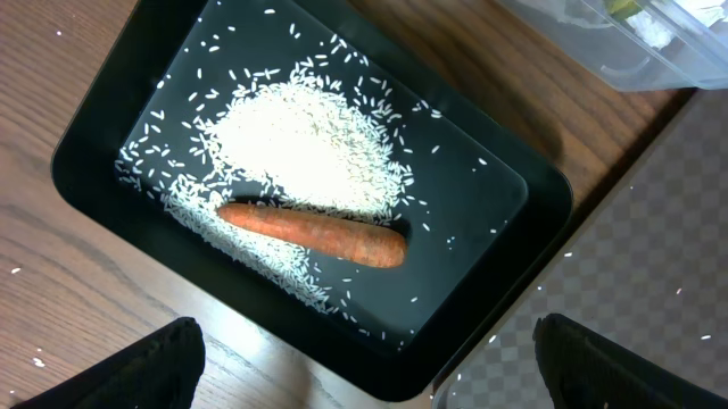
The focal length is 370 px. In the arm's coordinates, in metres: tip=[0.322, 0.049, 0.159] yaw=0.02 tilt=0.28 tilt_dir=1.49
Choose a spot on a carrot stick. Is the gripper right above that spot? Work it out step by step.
Carrot stick: pixel (367, 244)
Spot straight below the gripper: (359, 211)
Gap right in the picture ≈ 0.006 m
Gap up in the picture ≈ -0.018 m
Picture right, in the arm's axes = (cos(yaw), sin(yaw)) = (cos(0.02), sin(0.02)) = (1.000, 0.020)
Picture up, in the arm's axes = (-sin(yaw), cos(yaw)) = (-0.020, 1.000)
Move = gap right × picture right + gap up × picture up = 0.006 × (1.000, 0.020) + (-0.018) × (-0.020, 1.000) = (0.006, -0.018) m
New position = tip + move = (0.322, 0.049) + (0.006, -0.018) = (0.328, 0.031) m
Distance to move = √(0.006² + (-0.018)²) = 0.019 m
Lined up (within 0.02 m)? 0.019 < 0.02, so yes
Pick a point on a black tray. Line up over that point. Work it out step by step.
Black tray: pixel (473, 277)
Spot straight below the gripper: (359, 211)
Gap right in the picture ≈ 0.083 m
Gap up in the picture ≈ -0.048 m
Picture right, in the arm's axes = (cos(yaw), sin(yaw)) = (cos(0.02), sin(0.02)) = (1.000, 0.020)
Picture up, in the arm's axes = (-sin(yaw), cos(yaw)) = (-0.020, 1.000)
Move = gap right × picture right + gap up × picture up = 0.083 × (1.000, 0.020) + (-0.048) × (-0.020, 1.000) = (0.084, -0.046) m
New position = tip + move = (0.322, 0.049) + (0.084, -0.046) = (0.406, 0.003) m
Distance to move = √(0.084² + (-0.046)²) = 0.096 m
Lined up before the move (within 0.02 m)? 0.096 ≥ 0.02, so no
